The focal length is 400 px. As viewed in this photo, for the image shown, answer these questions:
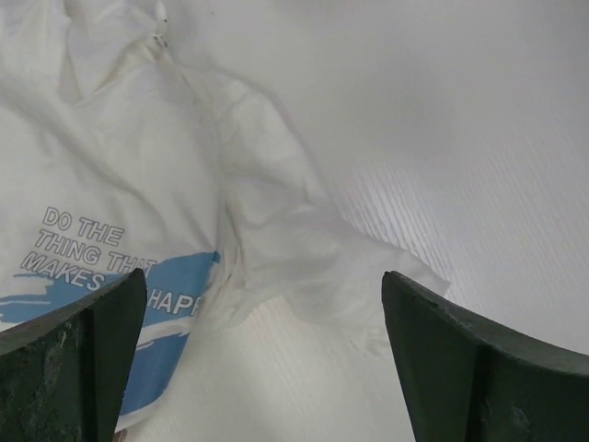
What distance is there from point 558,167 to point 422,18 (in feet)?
0.446

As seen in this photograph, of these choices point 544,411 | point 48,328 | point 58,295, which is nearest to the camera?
point 544,411

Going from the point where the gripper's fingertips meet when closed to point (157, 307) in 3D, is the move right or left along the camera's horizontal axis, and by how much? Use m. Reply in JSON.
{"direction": "left", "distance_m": 0.071}

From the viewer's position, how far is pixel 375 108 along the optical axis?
27.8 cm

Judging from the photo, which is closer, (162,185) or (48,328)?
(48,328)

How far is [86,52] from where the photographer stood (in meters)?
0.282

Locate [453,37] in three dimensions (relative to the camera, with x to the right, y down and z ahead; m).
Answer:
(0.108, -0.126, 0.277)

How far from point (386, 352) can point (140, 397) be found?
0.531 feet

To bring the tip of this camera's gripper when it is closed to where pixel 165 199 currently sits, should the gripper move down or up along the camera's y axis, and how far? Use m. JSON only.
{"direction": "up", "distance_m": 0.037}

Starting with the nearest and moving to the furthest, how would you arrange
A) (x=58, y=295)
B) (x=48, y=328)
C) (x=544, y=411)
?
1. (x=544, y=411)
2. (x=48, y=328)
3. (x=58, y=295)

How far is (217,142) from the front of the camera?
0.279m

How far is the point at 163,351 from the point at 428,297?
0.569 ft

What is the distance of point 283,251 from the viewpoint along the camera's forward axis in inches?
10.92

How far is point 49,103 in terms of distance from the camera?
282 millimetres

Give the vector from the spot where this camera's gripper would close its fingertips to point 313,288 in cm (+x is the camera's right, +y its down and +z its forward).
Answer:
(2.5, 2.5, 12.9)

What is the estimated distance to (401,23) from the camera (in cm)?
27.8

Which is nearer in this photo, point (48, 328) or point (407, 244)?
point (48, 328)

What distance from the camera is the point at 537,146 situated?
275mm

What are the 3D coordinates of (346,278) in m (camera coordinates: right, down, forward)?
(0.035, 0.040, 0.277)

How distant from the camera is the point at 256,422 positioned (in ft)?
0.915

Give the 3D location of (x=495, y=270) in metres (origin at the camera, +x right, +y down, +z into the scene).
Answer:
(0.136, 0.033, 0.275)

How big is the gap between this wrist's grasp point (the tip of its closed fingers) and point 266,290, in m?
0.132

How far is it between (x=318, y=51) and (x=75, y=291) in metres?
0.242

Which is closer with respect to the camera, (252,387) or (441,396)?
(441,396)

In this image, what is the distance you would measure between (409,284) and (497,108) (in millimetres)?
203

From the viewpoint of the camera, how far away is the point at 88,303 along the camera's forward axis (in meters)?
0.104

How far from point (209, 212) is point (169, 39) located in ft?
0.419
